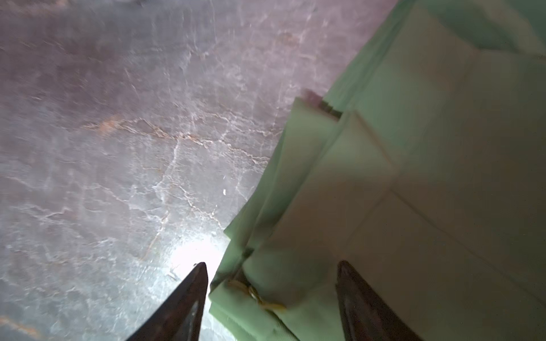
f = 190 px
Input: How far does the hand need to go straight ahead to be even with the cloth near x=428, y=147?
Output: 3.3 centimeters.
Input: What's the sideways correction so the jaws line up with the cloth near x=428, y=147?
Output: 8.4 centimeters right.
